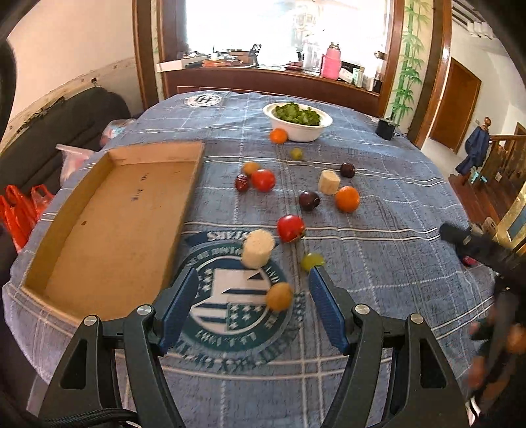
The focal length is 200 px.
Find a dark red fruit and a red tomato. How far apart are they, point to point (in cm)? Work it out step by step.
Dark red fruit: pixel (309, 200), depth ≈ 25.8 cm
Red tomato: pixel (291, 226), depth ≈ 21.8 cm
Difference in the image plane ≈ 4.6 cm
Depth difference = 25.8 - 21.8 = 4.0 cm
Distance = √(difference in the image plane² + depth difference²) = √(4.6² + 4.0²) = 6.1 cm
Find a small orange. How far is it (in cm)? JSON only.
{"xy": [347, 198], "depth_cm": 25.3}
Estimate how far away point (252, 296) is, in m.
0.188
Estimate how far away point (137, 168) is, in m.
0.323
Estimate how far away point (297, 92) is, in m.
0.759
